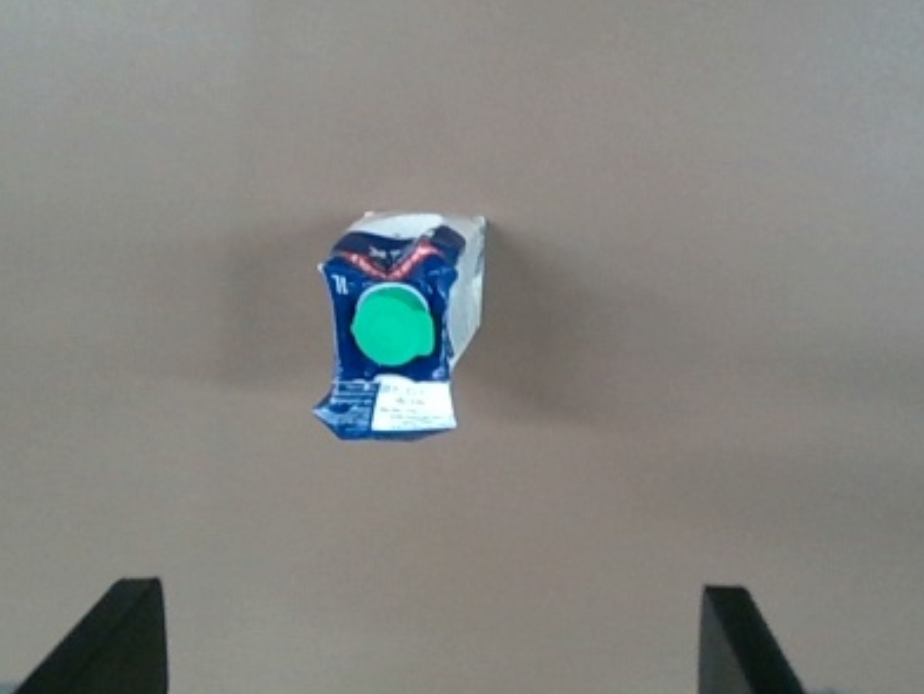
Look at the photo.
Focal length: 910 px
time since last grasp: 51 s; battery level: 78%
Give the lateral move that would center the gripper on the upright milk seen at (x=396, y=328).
31 millimeters left or so.
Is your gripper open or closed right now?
It's open.
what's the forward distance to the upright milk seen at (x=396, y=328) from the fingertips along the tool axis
217 millimeters forward.
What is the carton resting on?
The carton is standing on a plain, brownish-grey surface.
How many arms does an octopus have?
An octopus has eight arms.
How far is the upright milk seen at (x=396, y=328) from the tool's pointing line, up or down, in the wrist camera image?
Jog 13 millimeters up.
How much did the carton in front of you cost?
I can't tell from the photo.
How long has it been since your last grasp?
51 seconds.
